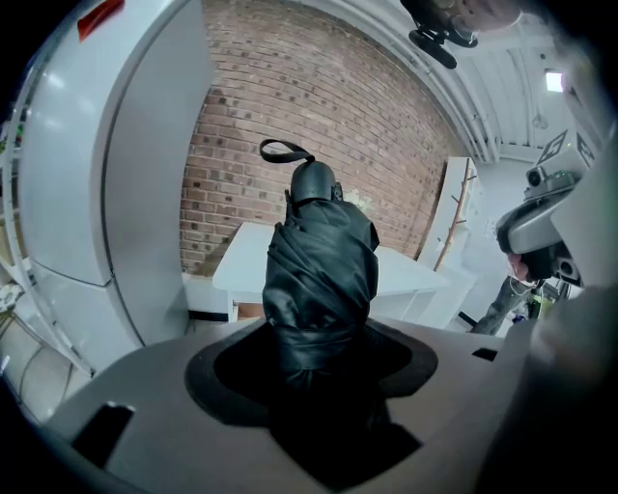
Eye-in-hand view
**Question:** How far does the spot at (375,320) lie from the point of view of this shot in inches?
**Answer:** 3.0

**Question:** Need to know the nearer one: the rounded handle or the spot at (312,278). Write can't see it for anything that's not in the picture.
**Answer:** spot at (312,278)

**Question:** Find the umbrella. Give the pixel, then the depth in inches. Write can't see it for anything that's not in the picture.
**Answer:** (320,274), 2.7 inches

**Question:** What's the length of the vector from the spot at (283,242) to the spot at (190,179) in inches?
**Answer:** 33.6

